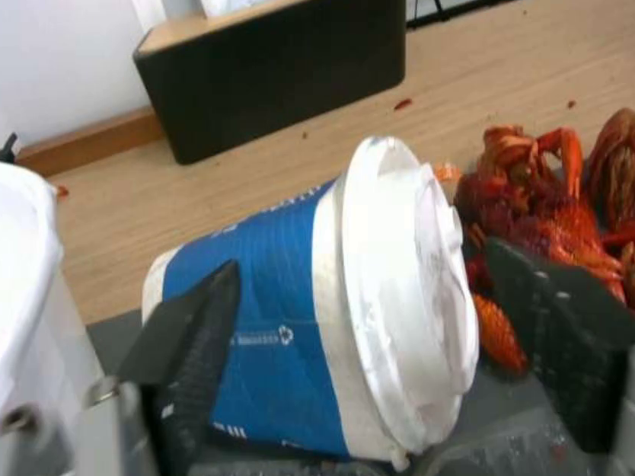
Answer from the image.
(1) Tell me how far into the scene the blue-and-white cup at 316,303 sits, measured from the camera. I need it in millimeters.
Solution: From the lens, the blue-and-white cup at 316,303 is about 116 millimeters away.
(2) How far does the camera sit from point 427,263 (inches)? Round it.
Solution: The depth of point 427,263 is 5 inches.
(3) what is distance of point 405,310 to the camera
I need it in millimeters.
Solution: Point 405,310 appears at a camera distance of 108 millimeters.
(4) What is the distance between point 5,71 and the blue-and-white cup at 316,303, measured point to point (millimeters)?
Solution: A straight line from point 5,71 to the blue-and-white cup at 316,303 would be 401 millimeters long.
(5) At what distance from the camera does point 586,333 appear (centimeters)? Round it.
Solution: In this image, the depth of point 586,333 is roughly 8 centimeters.
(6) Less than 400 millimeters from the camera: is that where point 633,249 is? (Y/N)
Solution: Y
